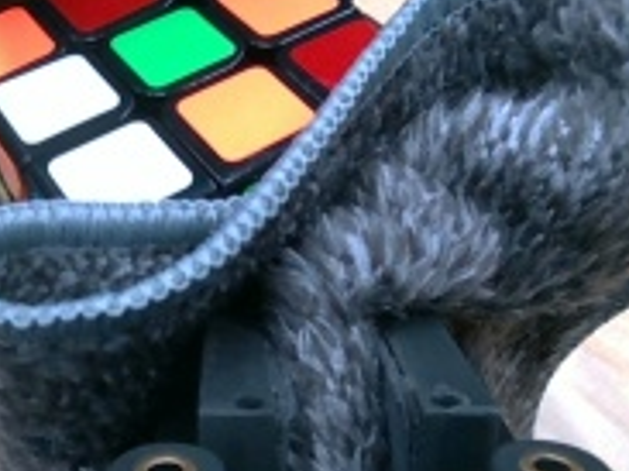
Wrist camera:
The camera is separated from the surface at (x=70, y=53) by 113 mm.
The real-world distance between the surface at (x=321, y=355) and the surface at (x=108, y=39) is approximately 64 mm.
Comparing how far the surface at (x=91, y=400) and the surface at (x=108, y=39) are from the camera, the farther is the surface at (x=108, y=39).
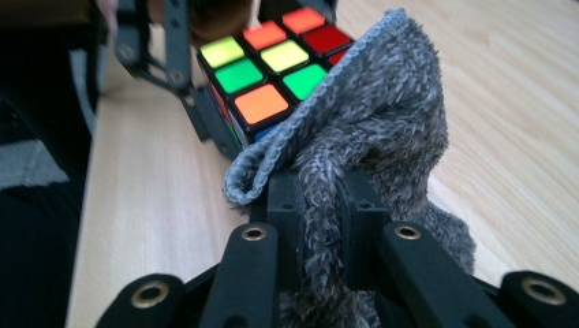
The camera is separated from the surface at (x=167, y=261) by 183 mm.
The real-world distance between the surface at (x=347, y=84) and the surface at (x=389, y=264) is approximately 52 mm.
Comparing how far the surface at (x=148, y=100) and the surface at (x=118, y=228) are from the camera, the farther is the surface at (x=148, y=100).
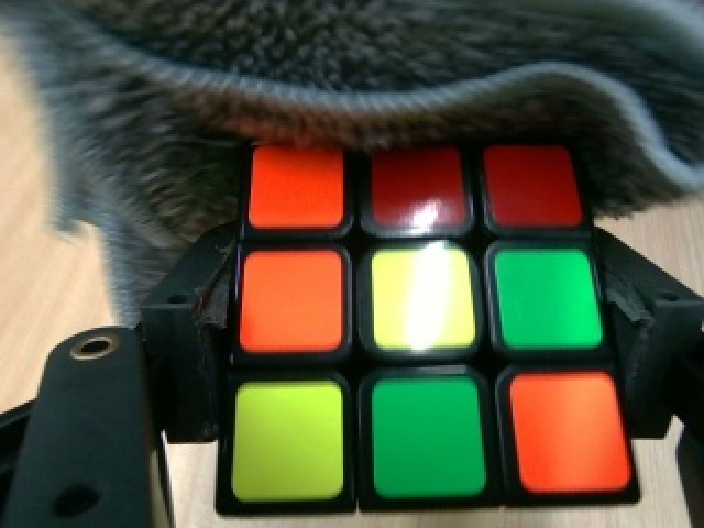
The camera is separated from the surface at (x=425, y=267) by 83 mm.
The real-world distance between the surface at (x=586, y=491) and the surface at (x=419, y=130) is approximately 65 mm.
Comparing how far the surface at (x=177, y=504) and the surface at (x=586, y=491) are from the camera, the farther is the surface at (x=177, y=504).
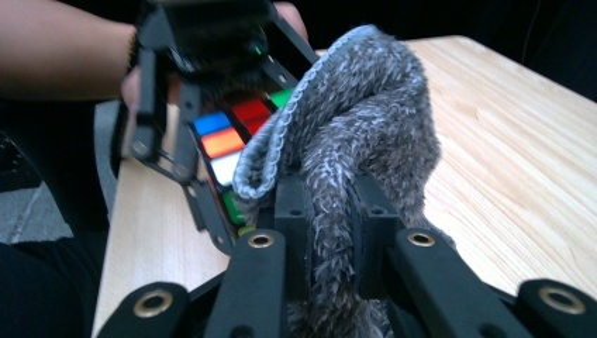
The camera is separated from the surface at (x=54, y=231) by 974 mm.
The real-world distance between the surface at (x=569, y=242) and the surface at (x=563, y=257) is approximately 19 mm.
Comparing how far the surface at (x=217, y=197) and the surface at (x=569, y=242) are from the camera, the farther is the surface at (x=569, y=242).
